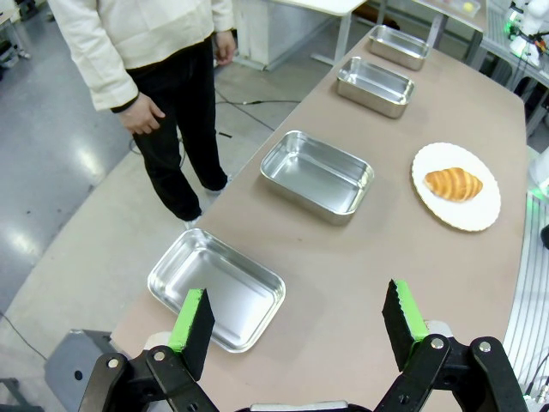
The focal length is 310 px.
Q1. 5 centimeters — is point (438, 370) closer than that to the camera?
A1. No.

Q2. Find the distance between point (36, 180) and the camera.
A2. 169 centimeters.

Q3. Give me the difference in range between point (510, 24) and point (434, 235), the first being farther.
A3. 79 centimeters.

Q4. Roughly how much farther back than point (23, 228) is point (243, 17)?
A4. 37 centimeters.

